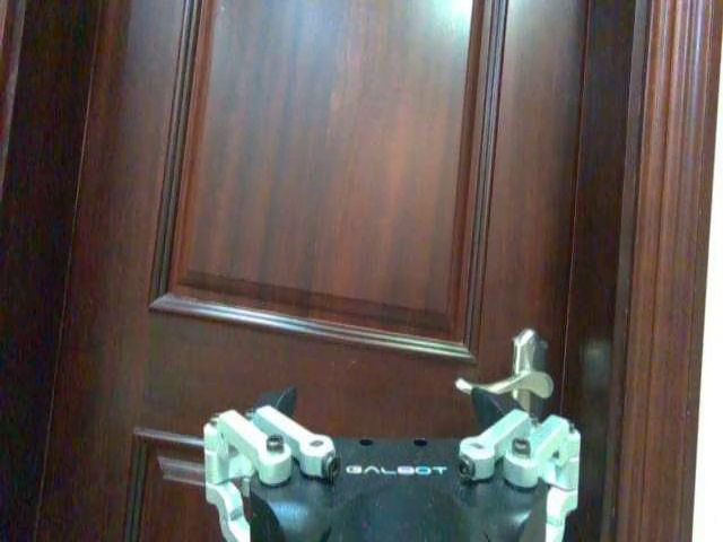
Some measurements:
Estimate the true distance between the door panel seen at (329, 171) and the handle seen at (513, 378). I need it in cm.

It's about 29.8 cm.

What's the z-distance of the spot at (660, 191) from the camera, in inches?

About 14.5 in.

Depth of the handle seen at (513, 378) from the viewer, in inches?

Estimated at 16.8 in.

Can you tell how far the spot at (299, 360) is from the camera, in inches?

About 18.6 in from the camera.

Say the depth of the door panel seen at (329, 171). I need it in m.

About 0.485 m from the camera.

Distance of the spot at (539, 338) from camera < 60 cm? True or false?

True.

